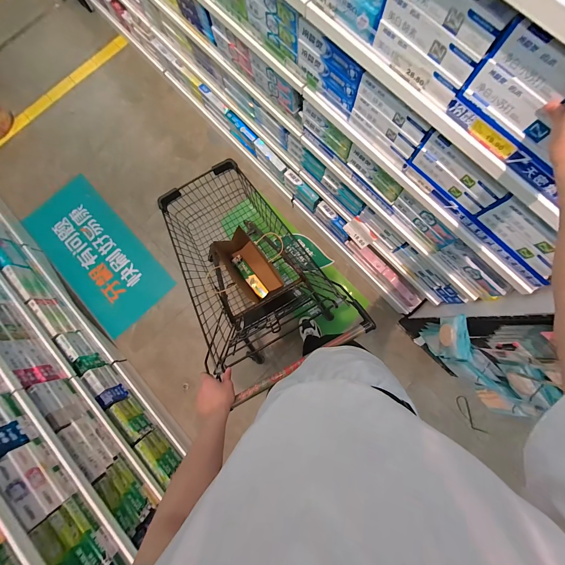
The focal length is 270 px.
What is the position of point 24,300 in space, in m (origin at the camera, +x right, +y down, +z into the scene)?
(-1.308, 0.091, 1.349)

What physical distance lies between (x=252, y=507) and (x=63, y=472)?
1075 millimetres

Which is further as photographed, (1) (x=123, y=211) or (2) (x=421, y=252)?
(1) (x=123, y=211)

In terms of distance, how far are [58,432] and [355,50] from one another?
5.210 ft

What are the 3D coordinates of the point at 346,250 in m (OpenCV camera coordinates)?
(0.354, -0.180, 1.480)

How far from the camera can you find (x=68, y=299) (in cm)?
154.5

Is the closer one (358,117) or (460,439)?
(358,117)

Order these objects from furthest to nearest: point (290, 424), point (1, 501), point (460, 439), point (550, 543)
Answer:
point (460, 439) > point (1, 501) > point (290, 424) > point (550, 543)

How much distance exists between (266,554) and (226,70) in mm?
1584

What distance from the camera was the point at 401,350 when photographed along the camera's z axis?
1.522 m

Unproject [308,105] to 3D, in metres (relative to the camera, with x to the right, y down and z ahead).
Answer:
(0.092, -0.617, 0.929)

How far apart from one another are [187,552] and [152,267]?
5.448ft

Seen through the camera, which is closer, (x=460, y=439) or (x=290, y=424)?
(x=290, y=424)

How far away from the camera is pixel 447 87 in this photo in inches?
21.30

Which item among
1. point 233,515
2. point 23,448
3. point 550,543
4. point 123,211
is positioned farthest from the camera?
point 123,211

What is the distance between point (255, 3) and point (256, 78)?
262 mm

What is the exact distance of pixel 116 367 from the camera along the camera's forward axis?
56.79 inches

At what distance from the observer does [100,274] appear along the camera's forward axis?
167.2 centimetres

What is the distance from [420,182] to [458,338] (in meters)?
0.492

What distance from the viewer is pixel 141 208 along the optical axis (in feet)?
5.371

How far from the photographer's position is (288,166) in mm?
1383

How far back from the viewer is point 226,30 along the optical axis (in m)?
0.999

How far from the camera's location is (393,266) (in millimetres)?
1289
